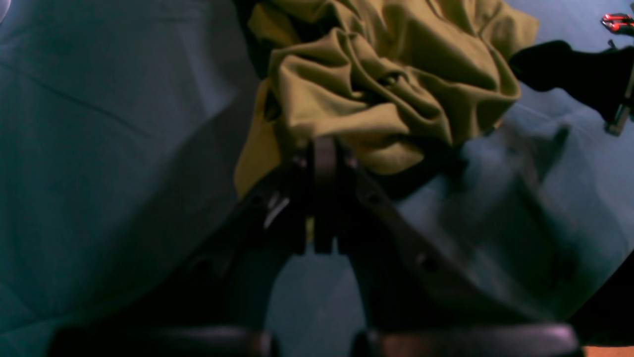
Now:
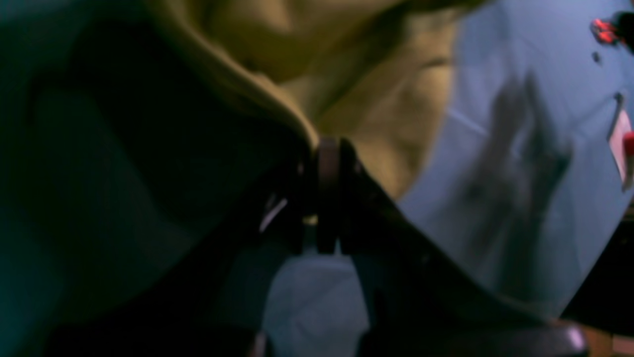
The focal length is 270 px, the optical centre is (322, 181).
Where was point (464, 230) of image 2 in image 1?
[483, 163]
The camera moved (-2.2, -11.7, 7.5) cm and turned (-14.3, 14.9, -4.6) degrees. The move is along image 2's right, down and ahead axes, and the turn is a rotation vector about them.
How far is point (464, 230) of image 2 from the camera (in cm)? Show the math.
In image 1: (483, 163)
Lens distortion: small
With the camera's turn undone = (483, 163) rotated by (14.3, -14.9, 4.6) degrees = (407, 108)
Disparity in y = 108 - 230 = -122 px
Pixels from centre = 108 - 181 = -73 px
Depth = (focal length * move down - pixels from centre * move ahead) / disparity = (270 * (-11.7) - (-73) * 7.5) / (-122) = (-3159 - (-547.5)) / (-122) = -2611.5 / (-122) = 21.4 cm
